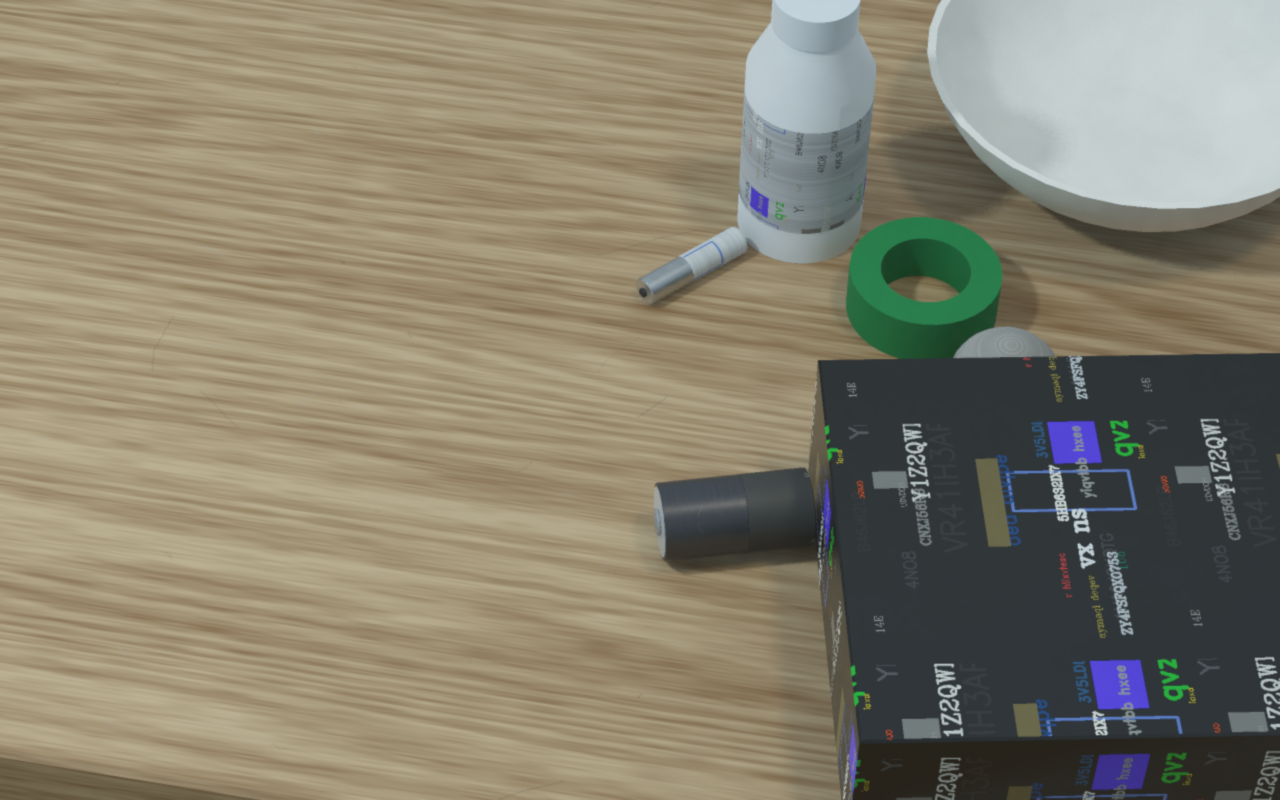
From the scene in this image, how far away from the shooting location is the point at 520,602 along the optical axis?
0.930 m

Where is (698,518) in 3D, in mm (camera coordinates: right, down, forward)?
(19, 38, 925)

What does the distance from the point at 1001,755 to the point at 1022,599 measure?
0.053 metres

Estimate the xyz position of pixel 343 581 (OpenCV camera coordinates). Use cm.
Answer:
(-9.7, 5.9, 93.5)

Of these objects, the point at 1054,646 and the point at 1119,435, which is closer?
the point at 1054,646

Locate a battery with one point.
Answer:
(734, 514)

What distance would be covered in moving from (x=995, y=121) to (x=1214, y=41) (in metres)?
0.096

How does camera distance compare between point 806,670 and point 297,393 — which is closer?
point 806,670

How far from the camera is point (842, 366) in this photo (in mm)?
927

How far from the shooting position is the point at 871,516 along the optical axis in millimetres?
884

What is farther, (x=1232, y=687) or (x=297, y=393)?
(x=297, y=393)

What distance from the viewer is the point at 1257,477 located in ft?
2.944

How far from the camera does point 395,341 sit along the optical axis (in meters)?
1.009

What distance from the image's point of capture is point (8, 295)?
102.1 centimetres

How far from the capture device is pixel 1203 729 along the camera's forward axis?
0.831 metres

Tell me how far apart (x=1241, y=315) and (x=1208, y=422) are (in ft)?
0.400

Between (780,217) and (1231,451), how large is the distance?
0.653 feet

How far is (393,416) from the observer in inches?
38.75
